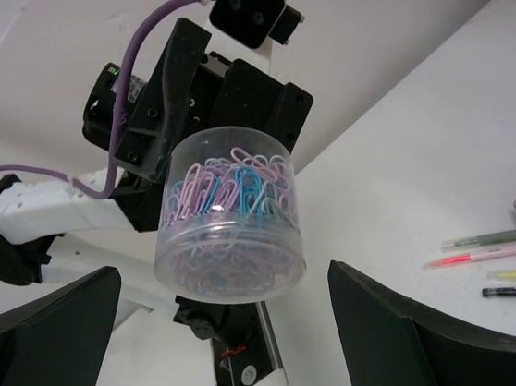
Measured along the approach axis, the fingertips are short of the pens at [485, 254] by 6 inches.
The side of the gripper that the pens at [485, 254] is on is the right.
